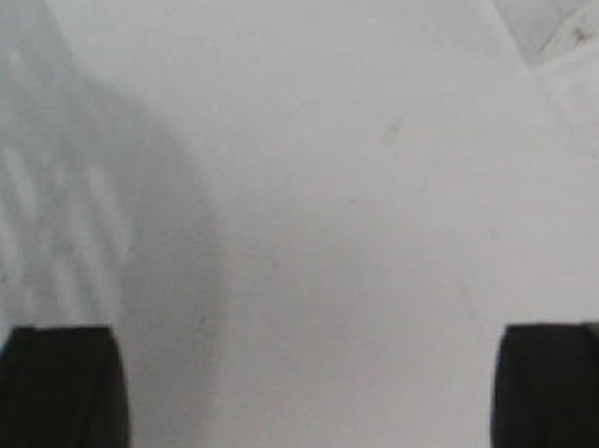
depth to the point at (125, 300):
289 mm
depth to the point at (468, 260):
297 mm
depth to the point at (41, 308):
287 mm
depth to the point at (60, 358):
104 mm
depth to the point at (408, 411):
286 mm
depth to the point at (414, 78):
310 mm
